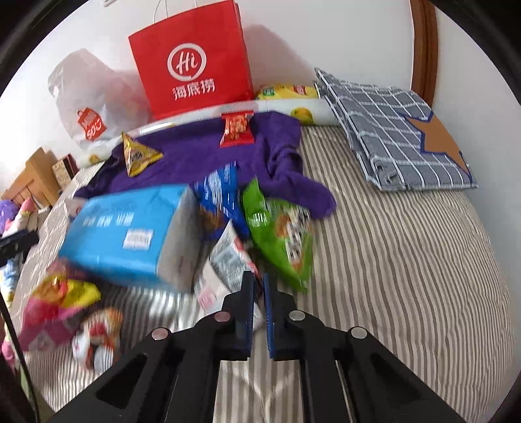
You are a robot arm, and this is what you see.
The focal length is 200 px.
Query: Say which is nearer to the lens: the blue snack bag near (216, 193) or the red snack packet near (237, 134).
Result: blue snack bag
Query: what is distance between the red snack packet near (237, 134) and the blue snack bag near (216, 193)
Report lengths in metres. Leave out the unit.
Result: 0.184
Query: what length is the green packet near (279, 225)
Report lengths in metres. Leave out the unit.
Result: 0.079
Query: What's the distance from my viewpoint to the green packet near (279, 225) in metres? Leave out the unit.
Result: 0.146
